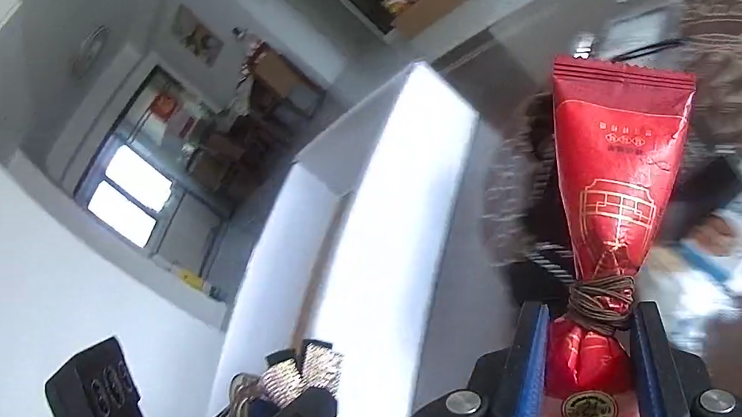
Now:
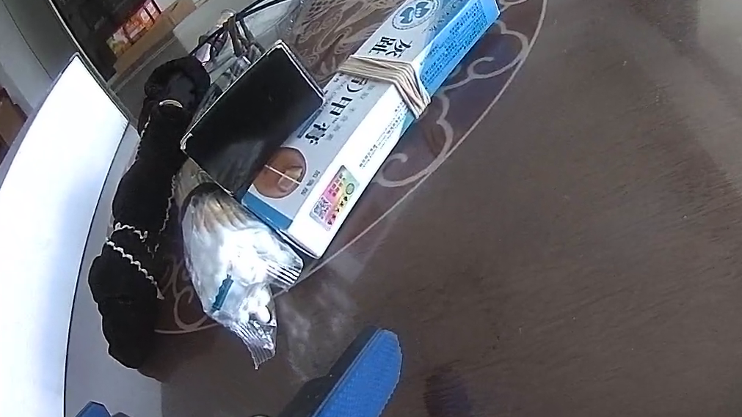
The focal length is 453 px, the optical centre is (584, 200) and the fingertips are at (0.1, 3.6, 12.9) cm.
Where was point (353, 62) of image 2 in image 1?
out of view
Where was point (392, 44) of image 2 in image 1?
out of view
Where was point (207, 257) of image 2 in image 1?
[670, 297]
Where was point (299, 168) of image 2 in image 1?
[731, 236]
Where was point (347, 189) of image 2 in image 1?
out of view
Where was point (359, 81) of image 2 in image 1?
out of view
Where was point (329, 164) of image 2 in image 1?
out of view
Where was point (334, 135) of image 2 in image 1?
out of view
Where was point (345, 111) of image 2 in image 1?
out of view
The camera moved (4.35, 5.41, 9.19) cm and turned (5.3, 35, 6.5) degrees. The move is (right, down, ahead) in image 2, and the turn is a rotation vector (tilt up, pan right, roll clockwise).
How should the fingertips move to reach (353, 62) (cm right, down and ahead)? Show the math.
Same point in image 1: out of view, so can't triangulate
Depth ~ 17.6 cm
Right of the camera ~ -10.3 cm
Down from the camera ~ -6.1 cm
Offset = (right, down, depth) - fingertips = (-10.3, -6.1, 17.6) - (0.1, 3.6, 12.9) = (-10.4, -9.7, 4.7) cm
Would closing now pinch that exact spot? no
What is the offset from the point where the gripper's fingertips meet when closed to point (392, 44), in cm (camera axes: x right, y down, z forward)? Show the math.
Same point in image 1: out of view, so can't triangulate
Depth ~ 18.0 cm
Right of the camera ~ -8.6 cm
Down from the camera ~ -7.0 cm
Offset = (right, down, depth) - fingertips = (-8.6, -7.0, 18.0) - (0.1, 3.6, 12.9) = (-8.7, -10.6, 5.1) cm
Would closing now pinch that exact spot? no
